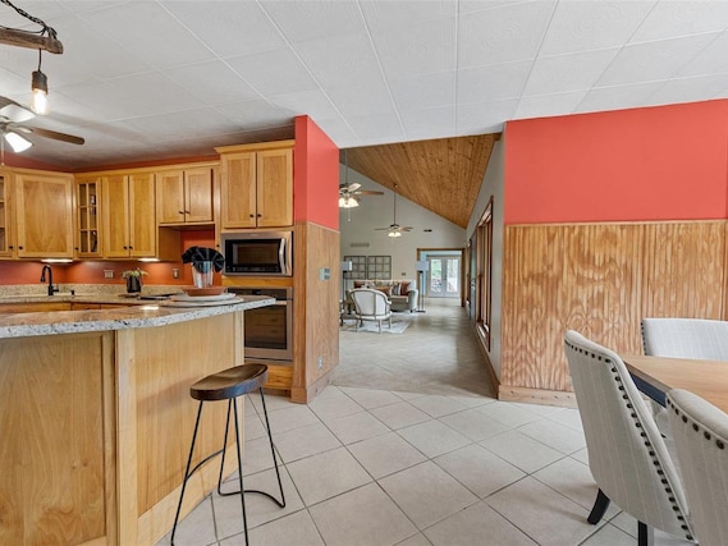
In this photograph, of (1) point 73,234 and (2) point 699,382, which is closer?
(2) point 699,382

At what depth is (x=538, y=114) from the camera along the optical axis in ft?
8.89

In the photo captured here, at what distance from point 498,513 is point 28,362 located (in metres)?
2.10

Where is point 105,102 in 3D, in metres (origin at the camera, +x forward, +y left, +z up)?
(2.71, 2.16, 1.43)

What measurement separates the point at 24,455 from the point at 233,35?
7.36 feet

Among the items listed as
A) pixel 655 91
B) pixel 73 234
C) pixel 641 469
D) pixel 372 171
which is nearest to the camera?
pixel 641 469

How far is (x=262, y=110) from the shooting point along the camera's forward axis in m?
2.79

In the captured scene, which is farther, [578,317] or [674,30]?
[578,317]

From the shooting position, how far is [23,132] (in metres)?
2.52

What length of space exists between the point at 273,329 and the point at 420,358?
2174 mm

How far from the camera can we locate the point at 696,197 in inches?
95.8

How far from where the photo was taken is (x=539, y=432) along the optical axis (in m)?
2.24

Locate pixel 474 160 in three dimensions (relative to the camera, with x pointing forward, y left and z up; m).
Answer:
(4.61, -1.68, 1.70)

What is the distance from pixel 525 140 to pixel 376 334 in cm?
409

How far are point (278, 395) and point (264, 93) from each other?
2635 mm

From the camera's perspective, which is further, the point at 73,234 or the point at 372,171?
the point at 372,171

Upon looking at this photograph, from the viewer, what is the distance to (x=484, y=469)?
1.83 meters

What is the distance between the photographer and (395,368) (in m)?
3.79

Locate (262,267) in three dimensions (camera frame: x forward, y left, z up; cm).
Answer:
(296, 94, 5)

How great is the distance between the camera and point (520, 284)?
2.82m

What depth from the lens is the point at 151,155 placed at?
390cm

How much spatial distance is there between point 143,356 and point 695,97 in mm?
4131

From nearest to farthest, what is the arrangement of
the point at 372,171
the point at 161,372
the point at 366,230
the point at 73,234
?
the point at 161,372, the point at 73,234, the point at 372,171, the point at 366,230
